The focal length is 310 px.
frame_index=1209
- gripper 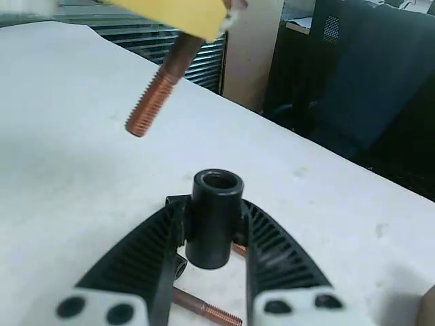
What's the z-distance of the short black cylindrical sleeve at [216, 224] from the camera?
roughly 0.119 m
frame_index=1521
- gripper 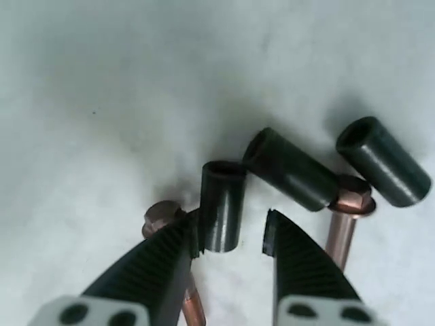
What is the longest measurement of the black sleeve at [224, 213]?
roughly 0.040 m
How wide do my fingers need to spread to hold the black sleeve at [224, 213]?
roughly 0.018 m
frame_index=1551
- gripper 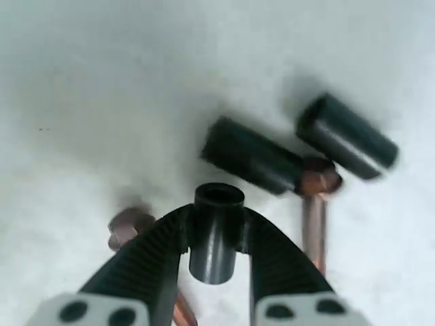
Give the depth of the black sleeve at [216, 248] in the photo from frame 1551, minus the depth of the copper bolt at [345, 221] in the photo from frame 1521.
-0.021 m
